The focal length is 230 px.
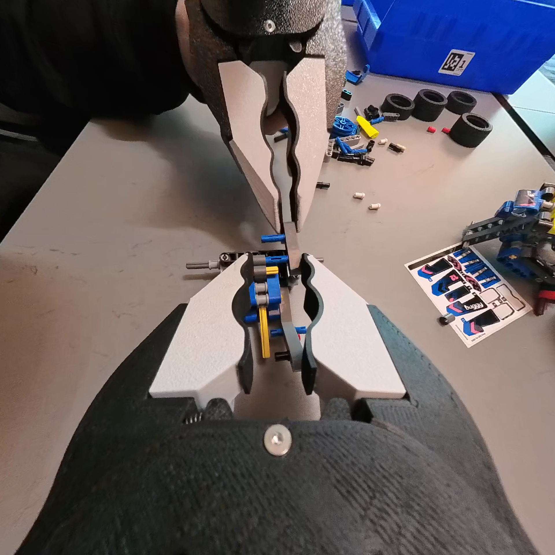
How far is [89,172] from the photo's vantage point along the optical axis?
8.43 inches

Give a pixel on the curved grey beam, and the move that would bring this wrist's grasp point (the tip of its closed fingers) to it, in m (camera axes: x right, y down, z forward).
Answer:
(289, 305), offset (0.008, 0.034, 0.011)

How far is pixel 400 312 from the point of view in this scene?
0.611 feet

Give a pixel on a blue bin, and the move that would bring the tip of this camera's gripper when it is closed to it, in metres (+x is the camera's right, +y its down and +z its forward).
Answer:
[451,38], offset (0.259, -0.342, 0.195)

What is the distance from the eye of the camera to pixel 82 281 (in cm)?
16.6

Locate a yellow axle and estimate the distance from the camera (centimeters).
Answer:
(264, 333), 14.9 centimeters

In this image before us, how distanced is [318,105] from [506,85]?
50.3 cm

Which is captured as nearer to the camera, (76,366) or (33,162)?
(76,366)

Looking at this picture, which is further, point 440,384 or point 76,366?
point 76,366

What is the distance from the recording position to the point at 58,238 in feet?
0.590

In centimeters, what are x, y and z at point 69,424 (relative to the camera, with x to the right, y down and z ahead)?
(-11.4, 8.1, 12.8)

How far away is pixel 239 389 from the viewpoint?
0.249ft

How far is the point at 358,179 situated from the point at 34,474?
0.329 metres

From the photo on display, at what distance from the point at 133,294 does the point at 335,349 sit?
0.501 ft

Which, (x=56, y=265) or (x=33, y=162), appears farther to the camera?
(x=33, y=162)

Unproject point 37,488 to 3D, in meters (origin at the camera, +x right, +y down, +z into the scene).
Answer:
(-0.118, 0.104, 0.115)

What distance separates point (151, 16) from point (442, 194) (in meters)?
0.316

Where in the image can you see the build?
[267, 300]

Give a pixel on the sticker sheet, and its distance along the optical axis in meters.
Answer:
(468, 294), 0.203 meters

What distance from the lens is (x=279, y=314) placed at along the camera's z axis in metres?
0.158

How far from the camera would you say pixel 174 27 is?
17.6 centimetres

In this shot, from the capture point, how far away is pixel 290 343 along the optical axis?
0.138 m
